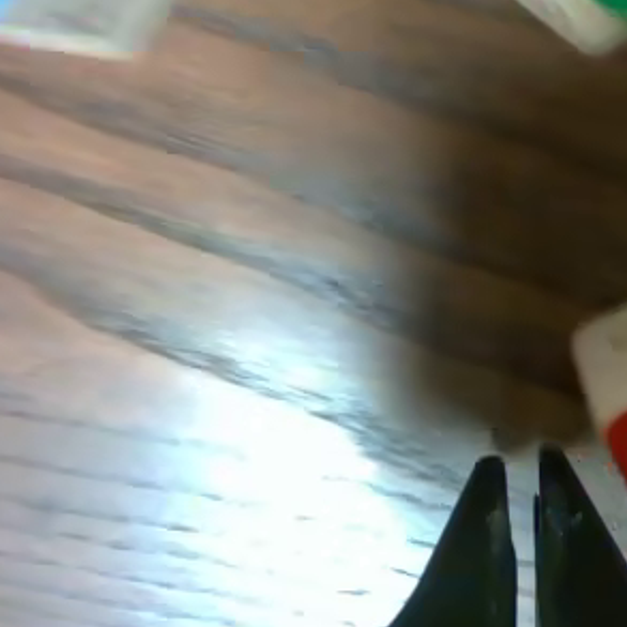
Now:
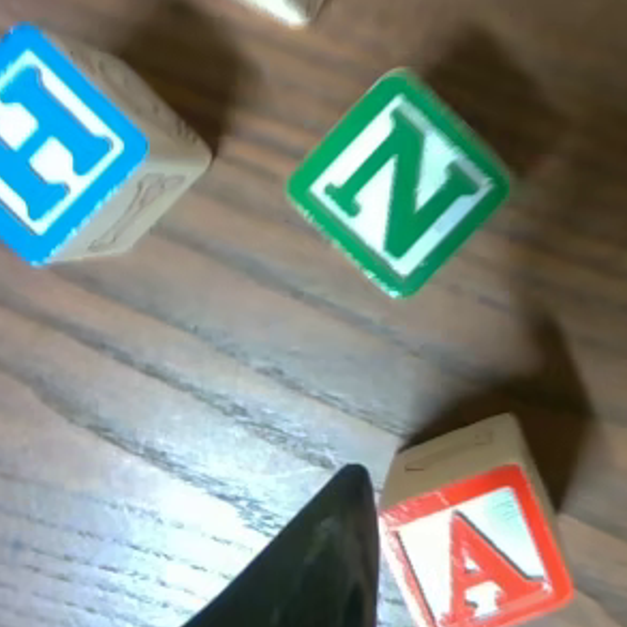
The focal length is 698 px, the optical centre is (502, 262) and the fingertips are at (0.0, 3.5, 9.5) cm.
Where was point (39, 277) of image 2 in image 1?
[5, 108]
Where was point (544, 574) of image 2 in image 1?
out of view
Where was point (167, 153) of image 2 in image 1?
out of view
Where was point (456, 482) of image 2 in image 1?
out of view
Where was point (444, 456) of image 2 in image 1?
out of view
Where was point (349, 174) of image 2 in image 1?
out of view
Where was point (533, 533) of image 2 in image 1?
out of view
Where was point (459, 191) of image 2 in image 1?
out of view
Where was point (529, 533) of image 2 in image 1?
out of view
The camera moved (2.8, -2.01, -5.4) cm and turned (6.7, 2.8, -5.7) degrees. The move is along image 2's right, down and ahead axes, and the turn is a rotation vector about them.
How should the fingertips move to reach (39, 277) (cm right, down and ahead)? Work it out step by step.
Match in image 1: (5, 108)
Lens distortion: small
With the camera's turn undone = (5, 108) rotated by (-6.7, -2.8, 5.7) degrees = (-22, 137)
Disparity in y = 137 - 277 = -140 px
Pixels from centre = 137 - 262 = -125 px
Depth = (focal length * move down - pixels from centre * move ahead) / disparity = (698 * (-2.01) - (-125) * (-5.4)) / (-140) = (-1402.98 - 675) / (-140) = -2077.98 / (-140) = 14.8 cm
Right of the camera = (x - centre x) * depth / focal length = (39 - 502) * 14.8 / 698 = -9.8 cm
Down from the camera = (y - centre y) * depth / focal length = (277 - 262) * 14.8 / 698 = 0.3 cm
Offset = (right, down, depth) - fingertips = (-9.8, 0.3, 14.8) - (0.0, 3.5, 9.5) = (-9.8, -3.2, 5.3) cm
Would the fingertips close on that exact spot? no
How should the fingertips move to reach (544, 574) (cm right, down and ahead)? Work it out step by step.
Match in image 1: out of view, so can't triangulate
Depth ~ 12.7 cm
Right of the camera = (x - centre x) * depth / focal length = (544 - 502) * 12.7 / 698 = 0.8 cm
Down from the camera = (y - centre y) * depth / focal length = (574 - 262) * 12.7 / 698 = 5.7 cm
Offset = (right, down, depth) - fingertips = (0.8, 5.7, 12.7) - (0.0, 3.5, 9.5) = (0.8, 2.2, 3.2) cm
Would the fingertips close on that exact spot? no
